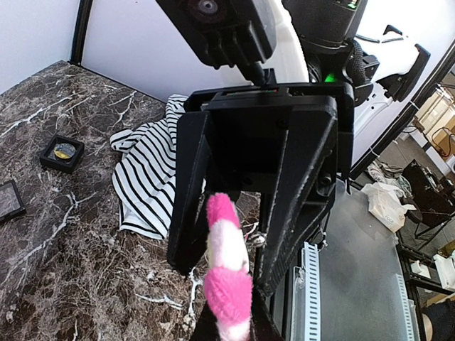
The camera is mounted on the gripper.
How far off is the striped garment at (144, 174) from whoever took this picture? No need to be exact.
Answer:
The striped garment lies at roughly 434 millimetres from the camera.
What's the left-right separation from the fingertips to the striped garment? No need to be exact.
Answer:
The side-to-side move that centers the gripper on the striped garment is 152 millimetres to the left.
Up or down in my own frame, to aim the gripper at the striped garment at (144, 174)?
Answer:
To aim directly at the striped garment at (144, 174), the end effector must shift, in its own frame, down.
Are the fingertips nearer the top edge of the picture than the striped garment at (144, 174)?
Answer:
No.
